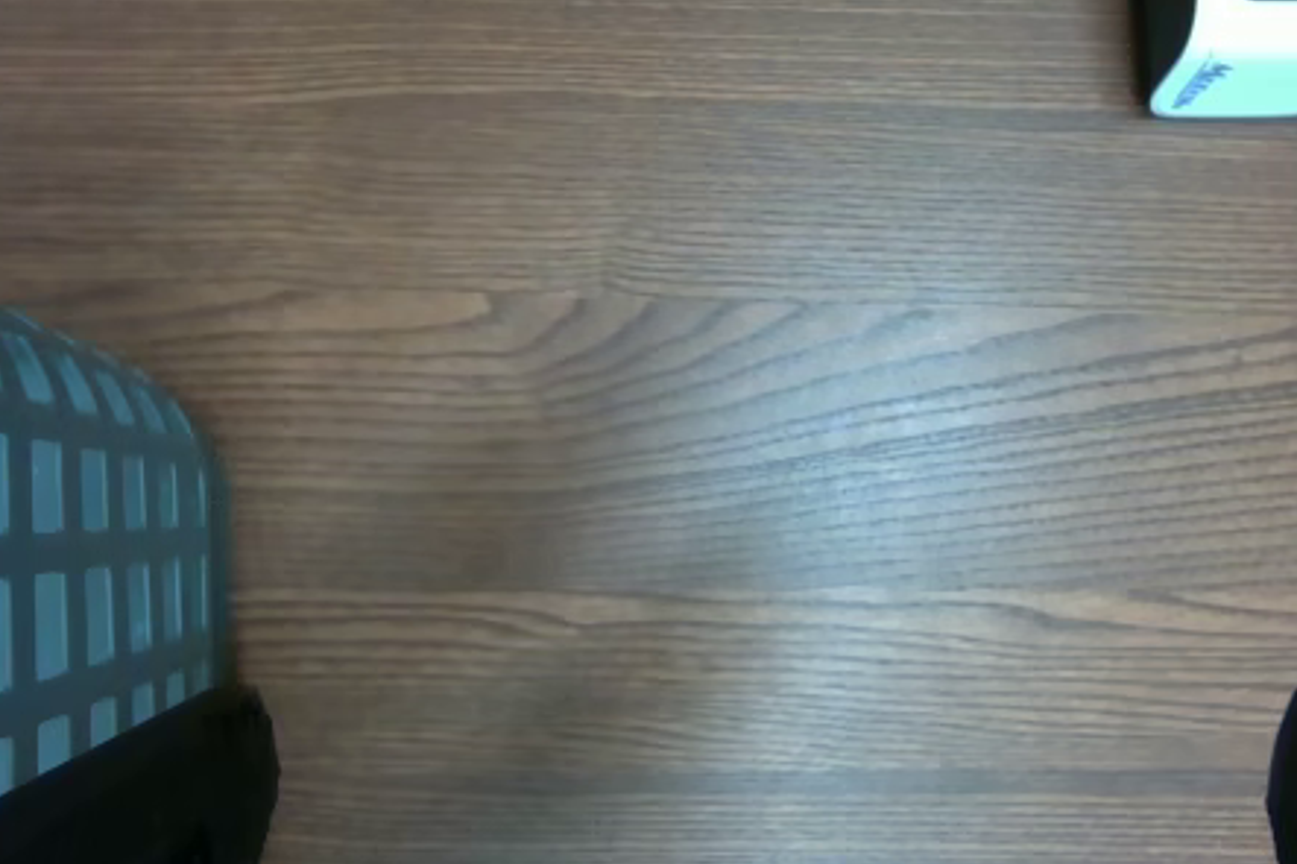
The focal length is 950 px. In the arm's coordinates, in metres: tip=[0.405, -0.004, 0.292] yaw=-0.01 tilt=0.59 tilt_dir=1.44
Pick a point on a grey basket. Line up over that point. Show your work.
Grey basket: pixel (21, 499)
Spot straight below the gripper: (694, 580)
Gap right in the picture ≈ -0.169 m
Gap up in the picture ≈ 0.025 m
Picture right, in the arm's axes = (cos(yaw), sin(yaw)) = (cos(-0.01), sin(-0.01)) = (1.000, -0.010)
Picture up, in the arm's axes = (-sin(yaw), cos(yaw)) = (0.010, 1.000)
Move = gap right × picture right + gap up × picture up = -0.169 × (1.000, -0.010) + 0.025 × (0.010, 1.000) = (-0.169, 0.027) m
Goal = tip + move = (0.405, -0.004) + (-0.169, 0.027) = (0.236, 0.023) m
Length of the move = √((-0.169)² + 0.027²) = 0.171 m
Lined up before moving (within 0.02 m)? 0.171 ≥ 0.02, so no
